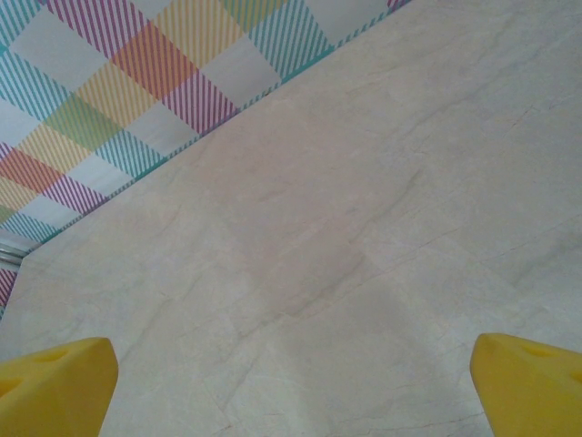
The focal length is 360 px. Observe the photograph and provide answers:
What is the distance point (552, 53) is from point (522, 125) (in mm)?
74

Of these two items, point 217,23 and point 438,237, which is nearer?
point 438,237

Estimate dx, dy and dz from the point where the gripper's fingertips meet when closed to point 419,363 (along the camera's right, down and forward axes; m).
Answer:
(0.097, 0.071, 0.170)

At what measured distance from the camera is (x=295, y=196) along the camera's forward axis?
1.345 feet

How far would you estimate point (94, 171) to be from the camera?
66.4 cm

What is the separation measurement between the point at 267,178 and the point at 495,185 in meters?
0.252

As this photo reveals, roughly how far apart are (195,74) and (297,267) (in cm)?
34.0

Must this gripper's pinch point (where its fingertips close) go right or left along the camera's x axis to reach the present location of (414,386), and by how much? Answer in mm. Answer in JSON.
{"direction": "right", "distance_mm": 91}

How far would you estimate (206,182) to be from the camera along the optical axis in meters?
0.523

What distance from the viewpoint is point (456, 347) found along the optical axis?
0.833ft

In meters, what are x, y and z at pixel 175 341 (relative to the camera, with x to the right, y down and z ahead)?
(-0.130, 0.143, 0.417)

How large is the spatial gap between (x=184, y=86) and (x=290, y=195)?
0.876 feet

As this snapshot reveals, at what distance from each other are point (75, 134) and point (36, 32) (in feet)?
0.557

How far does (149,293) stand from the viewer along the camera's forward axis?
0.487 metres

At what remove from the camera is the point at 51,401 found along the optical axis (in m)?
0.071

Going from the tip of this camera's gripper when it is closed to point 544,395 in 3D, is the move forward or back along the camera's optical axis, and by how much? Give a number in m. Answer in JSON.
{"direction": "back", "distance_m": 0.025}

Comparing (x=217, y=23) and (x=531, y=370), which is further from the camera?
(x=217, y=23)

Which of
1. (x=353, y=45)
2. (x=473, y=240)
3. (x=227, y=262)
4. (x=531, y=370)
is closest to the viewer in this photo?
(x=531, y=370)

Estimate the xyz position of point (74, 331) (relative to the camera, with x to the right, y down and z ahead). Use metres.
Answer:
(-0.333, 0.175, 0.554)

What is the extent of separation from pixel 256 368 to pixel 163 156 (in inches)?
17.64

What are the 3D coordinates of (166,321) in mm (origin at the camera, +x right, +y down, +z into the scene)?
(-149, 126, 442)

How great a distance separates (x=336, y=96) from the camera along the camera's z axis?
44.2 centimetres

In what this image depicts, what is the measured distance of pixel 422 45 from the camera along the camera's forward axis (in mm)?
397

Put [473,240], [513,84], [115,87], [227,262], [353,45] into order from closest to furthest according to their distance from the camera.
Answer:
[473,240] < [513,84] < [227,262] < [353,45] < [115,87]

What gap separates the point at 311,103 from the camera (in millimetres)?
464

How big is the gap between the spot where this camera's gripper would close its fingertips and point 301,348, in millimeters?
245

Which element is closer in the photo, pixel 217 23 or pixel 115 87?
pixel 217 23
